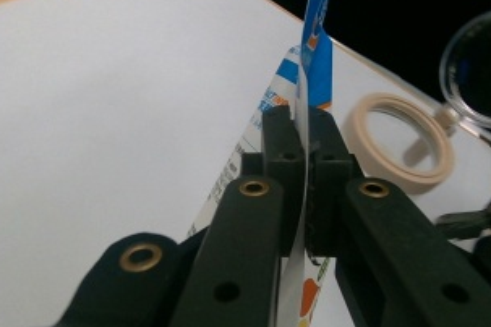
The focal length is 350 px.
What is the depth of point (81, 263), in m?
0.220
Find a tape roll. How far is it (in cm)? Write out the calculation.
Location: (415, 180)
Opposite edges: (349, 118), (451, 169)
Size in pixels = √((451 - 349)² + (169 - 118)²) = 114 px
Actual size ≈ 7.8 cm
Distance = focal length · actual size / size in pixels = 350 · 7.8 / 114 = 23.9 cm
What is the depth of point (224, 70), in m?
0.364
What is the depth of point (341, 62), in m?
0.437
